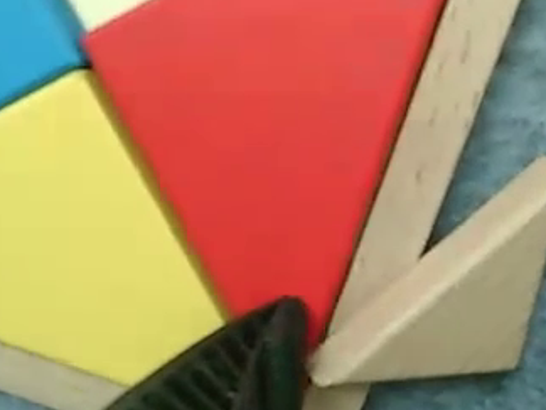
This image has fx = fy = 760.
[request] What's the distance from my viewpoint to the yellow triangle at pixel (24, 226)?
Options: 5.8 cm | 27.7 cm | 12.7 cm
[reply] 12.7 cm
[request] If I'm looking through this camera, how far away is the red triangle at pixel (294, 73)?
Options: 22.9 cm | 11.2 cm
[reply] 11.2 cm
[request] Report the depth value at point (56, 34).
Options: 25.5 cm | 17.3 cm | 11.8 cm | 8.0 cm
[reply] 11.8 cm
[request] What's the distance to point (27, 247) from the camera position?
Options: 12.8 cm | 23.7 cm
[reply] 12.8 cm
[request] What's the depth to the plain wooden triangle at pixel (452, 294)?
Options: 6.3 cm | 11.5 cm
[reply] 11.5 cm
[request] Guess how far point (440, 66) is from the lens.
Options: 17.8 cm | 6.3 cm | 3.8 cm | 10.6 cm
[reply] 10.6 cm
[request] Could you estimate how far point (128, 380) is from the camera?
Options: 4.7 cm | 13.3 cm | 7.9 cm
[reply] 13.3 cm
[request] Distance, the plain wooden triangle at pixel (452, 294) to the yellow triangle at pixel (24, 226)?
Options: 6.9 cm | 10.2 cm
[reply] 6.9 cm
